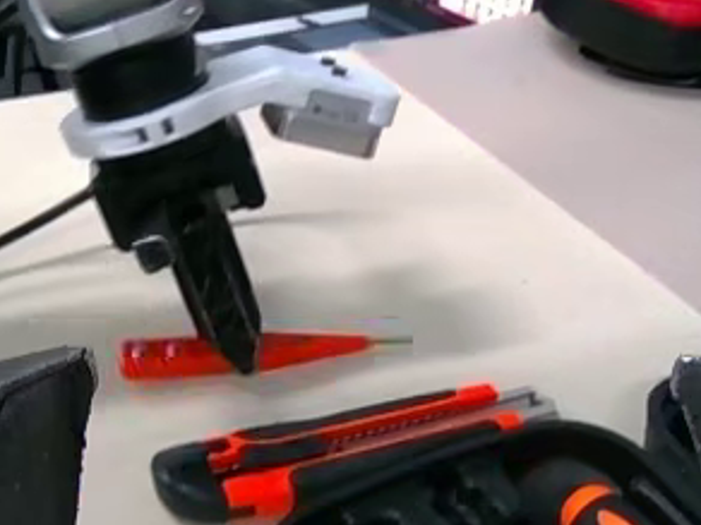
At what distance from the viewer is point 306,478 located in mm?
319

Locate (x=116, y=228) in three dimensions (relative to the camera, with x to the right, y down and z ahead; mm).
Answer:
(-86, -12, 350)

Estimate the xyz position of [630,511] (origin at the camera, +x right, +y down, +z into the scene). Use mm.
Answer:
(89, 79, 297)

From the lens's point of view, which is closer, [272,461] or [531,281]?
[272,461]

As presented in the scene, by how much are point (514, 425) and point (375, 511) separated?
67 mm

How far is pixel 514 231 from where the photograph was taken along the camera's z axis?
487 millimetres

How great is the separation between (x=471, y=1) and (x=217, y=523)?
849mm

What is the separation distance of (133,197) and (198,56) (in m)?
0.055

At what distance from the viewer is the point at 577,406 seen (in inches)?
14.55

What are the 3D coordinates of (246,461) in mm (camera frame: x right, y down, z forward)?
(-36, 69, 322)

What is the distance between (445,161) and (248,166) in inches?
8.83

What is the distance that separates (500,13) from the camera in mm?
1031

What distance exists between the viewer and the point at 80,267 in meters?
0.447

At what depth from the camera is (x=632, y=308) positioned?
1.406 ft

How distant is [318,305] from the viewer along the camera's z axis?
16.79 inches

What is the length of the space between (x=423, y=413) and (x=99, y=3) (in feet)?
0.598

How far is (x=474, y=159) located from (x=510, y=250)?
102 mm

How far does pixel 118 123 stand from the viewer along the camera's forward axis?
0.330 metres

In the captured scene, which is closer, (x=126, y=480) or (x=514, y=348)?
(x=126, y=480)

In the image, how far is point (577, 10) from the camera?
660 mm
